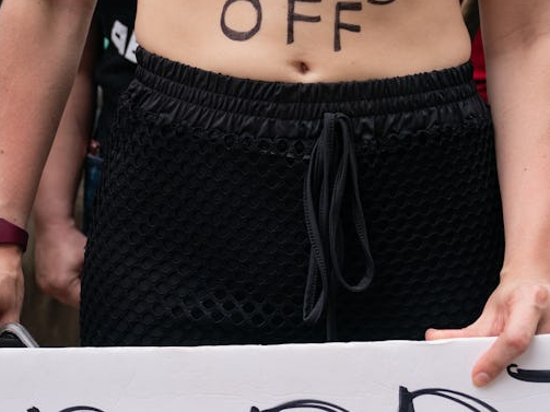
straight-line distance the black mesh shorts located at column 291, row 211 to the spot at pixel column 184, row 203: 0.3 feet
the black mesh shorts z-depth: 5.1 feet
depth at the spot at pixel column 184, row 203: 5.1 feet
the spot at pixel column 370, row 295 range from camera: 5.2 feet
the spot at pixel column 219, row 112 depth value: 5.1 feet
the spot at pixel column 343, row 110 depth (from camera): 5.1 feet
